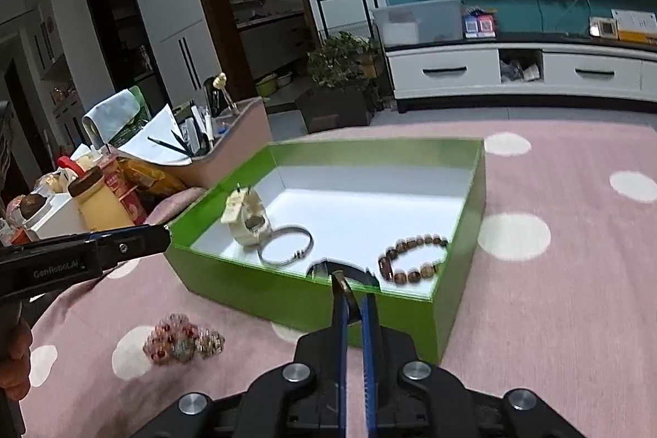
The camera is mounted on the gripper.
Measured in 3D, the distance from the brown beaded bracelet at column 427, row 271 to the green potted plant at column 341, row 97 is 164.5 cm.
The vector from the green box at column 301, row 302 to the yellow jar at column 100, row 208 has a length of 37.0 cm.
